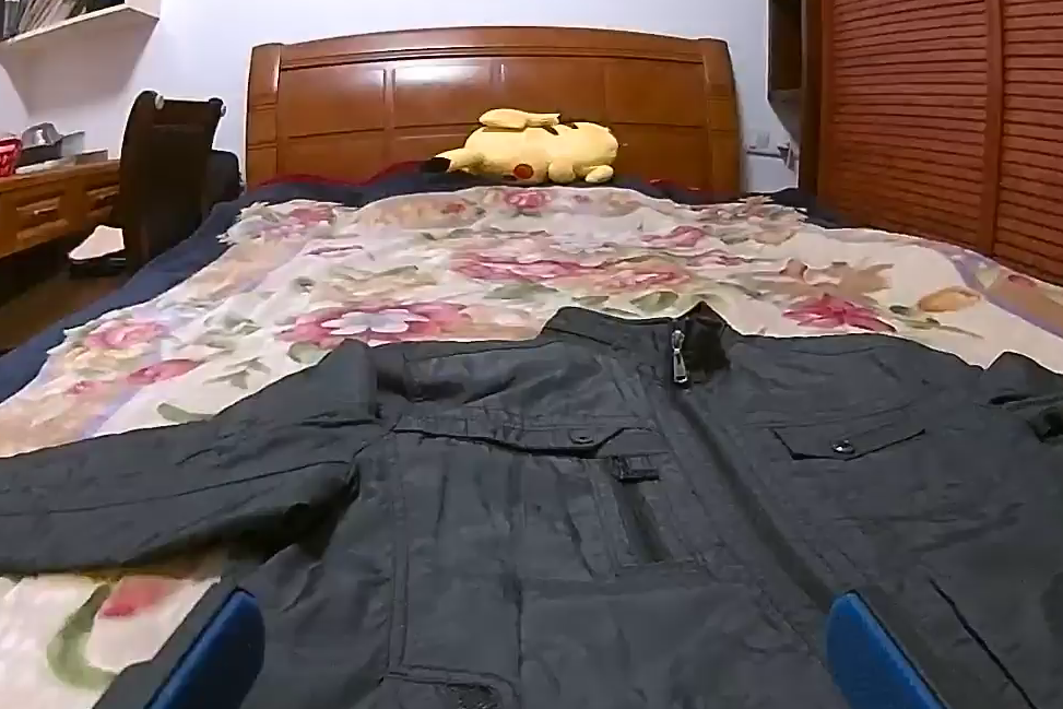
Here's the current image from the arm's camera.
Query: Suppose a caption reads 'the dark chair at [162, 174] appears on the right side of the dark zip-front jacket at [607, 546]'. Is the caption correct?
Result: no
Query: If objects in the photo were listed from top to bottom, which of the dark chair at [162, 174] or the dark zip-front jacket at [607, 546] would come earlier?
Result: the dark chair
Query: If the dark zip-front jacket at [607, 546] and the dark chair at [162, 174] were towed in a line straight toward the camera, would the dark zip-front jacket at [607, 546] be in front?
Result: yes
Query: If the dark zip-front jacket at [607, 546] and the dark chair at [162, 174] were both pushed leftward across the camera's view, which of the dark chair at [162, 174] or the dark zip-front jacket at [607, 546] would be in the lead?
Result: the dark chair
